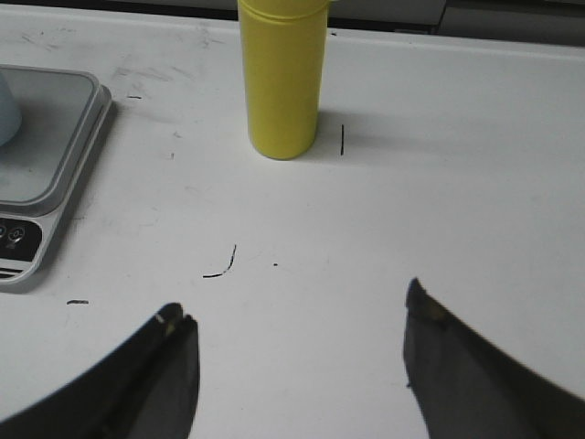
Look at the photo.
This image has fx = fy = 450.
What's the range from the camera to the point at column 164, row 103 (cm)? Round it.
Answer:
45 centimetres.
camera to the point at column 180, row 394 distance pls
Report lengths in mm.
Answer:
102 millimetres.
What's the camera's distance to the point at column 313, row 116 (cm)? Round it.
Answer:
39 centimetres.
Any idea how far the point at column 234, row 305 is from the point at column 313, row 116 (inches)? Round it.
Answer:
7 inches.
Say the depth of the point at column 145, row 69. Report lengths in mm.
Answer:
471 millimetres.
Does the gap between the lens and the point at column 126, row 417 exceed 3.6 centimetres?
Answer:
Yep.
